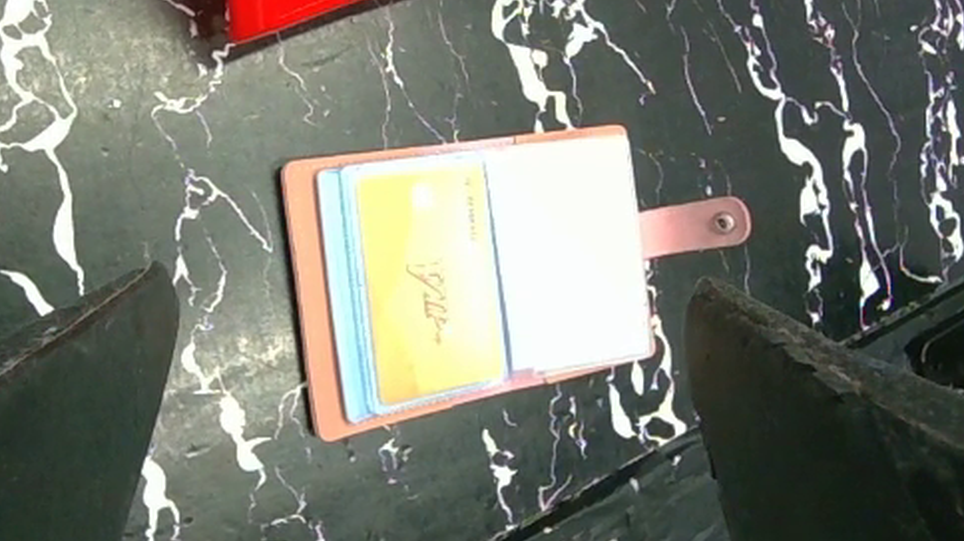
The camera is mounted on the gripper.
Input: Can you estimate how long the yellow card near 425,225 is? No need to be exact.
Output: About 3 inches, I think.
Input: Compute the depth of the yellow card near 425,225 in camera coordinates. No need to be exact.
Output: Somewhere near 13 inches.
